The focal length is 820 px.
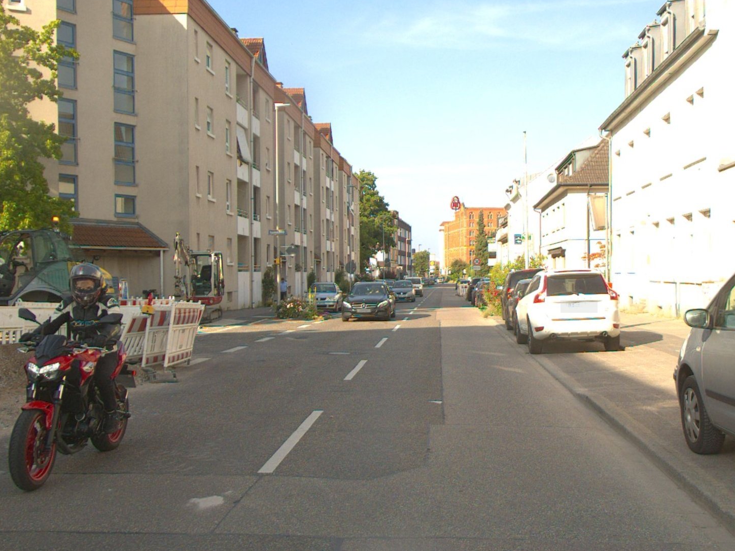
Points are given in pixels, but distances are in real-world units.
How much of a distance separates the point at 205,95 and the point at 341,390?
27.9m

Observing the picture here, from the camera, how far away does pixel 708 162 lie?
71.6 feet

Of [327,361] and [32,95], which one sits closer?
[327,361]

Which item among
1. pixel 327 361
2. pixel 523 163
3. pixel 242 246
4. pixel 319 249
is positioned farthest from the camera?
pixel 319 249

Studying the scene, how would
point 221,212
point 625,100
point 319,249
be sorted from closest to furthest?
point 625,100 → point 221,212 → point 319,249

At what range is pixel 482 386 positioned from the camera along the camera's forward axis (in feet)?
38.1

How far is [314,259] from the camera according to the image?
2630 inches

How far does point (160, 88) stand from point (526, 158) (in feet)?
50.4

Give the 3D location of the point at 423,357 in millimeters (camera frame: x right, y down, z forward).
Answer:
(1079, 1507, 15821)

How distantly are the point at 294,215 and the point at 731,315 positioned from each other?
181ft

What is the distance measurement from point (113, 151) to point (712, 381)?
3074 cm

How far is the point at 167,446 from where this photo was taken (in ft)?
24.9

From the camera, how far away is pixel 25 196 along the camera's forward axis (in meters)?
25.9

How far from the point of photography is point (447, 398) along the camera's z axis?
10.5m

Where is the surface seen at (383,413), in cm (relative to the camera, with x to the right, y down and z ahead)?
(19, 149, 925)

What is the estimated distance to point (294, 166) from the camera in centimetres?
5811

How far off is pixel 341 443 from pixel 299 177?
177 feet

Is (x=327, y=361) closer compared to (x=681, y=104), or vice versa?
(x=327, y=361)

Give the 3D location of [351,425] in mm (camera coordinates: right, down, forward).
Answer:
(-166, 1479, 8491)

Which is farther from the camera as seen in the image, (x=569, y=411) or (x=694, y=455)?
(x=569, y=411)

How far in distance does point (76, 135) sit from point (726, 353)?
30.4 metres

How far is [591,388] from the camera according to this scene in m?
11.3

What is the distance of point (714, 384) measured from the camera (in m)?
6.21
